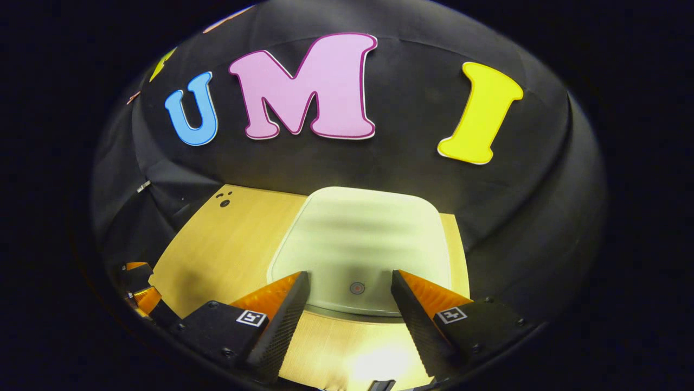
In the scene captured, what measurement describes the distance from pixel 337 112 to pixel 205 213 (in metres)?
0.739

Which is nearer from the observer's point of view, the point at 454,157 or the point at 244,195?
the point at 454,157

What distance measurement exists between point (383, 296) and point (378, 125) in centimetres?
34.8

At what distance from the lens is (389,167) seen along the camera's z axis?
434mm

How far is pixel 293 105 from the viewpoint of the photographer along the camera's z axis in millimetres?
318

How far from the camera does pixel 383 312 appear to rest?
12.8cm

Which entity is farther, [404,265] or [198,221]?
[198,221]

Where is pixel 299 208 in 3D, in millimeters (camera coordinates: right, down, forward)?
(-176, 32, 634)

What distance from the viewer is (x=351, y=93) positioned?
0.280m

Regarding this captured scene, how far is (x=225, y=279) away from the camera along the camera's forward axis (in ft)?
1.243

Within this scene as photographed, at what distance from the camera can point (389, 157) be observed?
405 millimetres

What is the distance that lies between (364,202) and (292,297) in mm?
182

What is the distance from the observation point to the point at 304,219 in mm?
228

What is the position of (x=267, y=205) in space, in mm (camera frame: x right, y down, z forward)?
(-315, 20, 646)

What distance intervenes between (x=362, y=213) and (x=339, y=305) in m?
0.138

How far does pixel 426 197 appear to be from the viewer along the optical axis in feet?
1.684

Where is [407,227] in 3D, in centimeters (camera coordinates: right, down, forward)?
(7.8, 3.8, 21.1)

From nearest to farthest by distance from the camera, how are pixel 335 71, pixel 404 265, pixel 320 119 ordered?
pixel 404 265, pixel 335 71, pixel 320 119

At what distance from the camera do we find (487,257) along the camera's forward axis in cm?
48.4

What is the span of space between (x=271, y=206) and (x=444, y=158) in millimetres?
617

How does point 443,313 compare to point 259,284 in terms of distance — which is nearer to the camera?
point 443,313

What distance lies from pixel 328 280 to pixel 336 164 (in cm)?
36.8

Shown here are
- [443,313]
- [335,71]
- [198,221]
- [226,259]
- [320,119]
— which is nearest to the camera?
[443,313]
